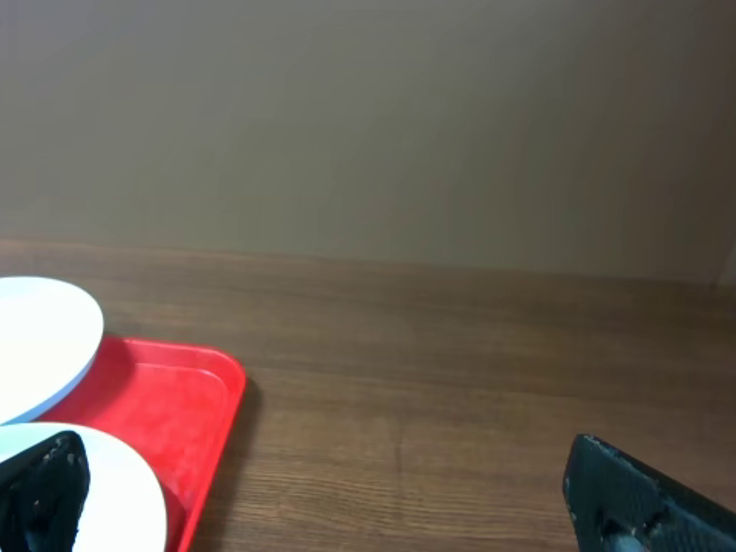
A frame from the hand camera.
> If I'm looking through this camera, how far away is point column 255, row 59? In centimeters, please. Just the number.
52.2
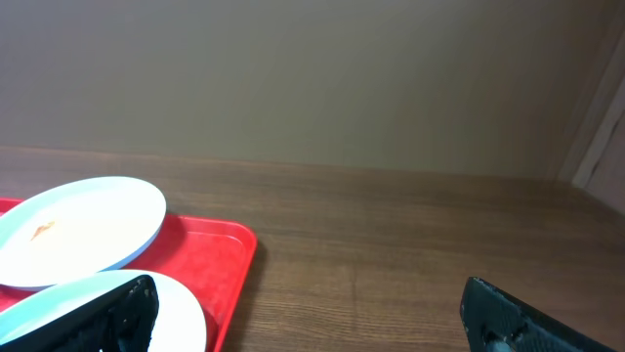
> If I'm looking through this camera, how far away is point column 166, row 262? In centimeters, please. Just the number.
35.8
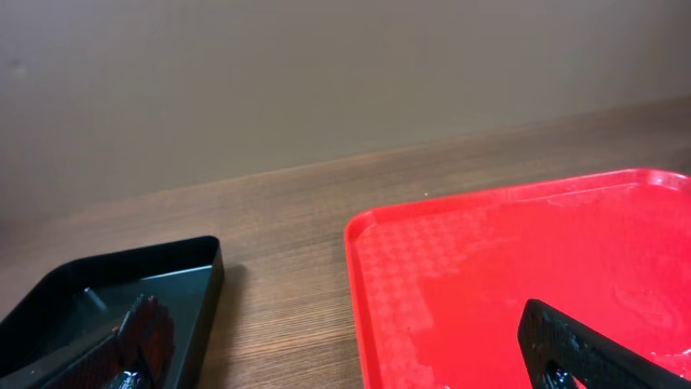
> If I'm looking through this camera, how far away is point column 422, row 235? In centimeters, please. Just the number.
39.7
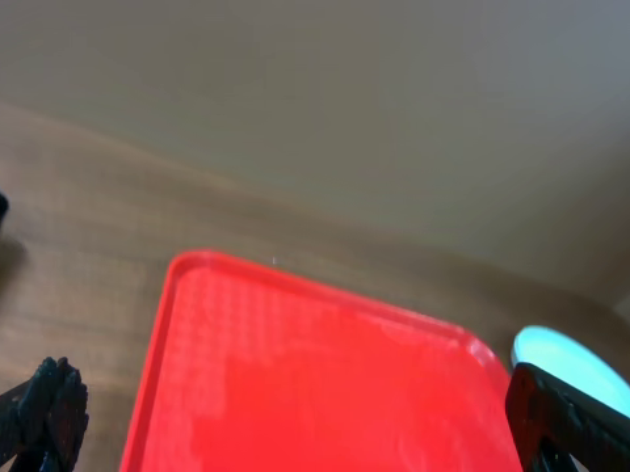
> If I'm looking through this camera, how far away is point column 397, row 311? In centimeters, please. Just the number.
50.9
